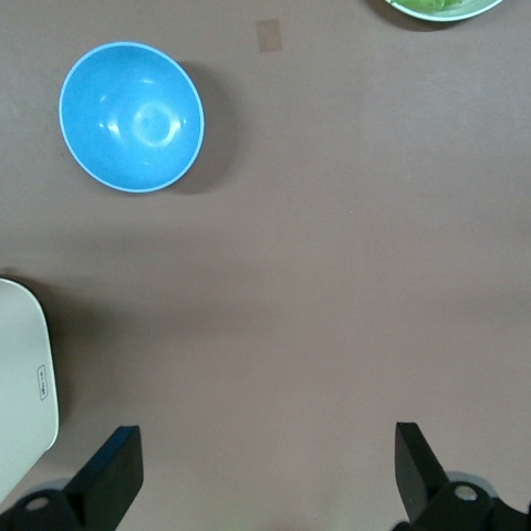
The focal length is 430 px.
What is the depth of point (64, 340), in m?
0.52
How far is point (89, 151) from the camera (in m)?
0.42
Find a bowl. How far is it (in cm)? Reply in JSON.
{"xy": [131, 110], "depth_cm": 43.9}
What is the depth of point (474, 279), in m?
0.51
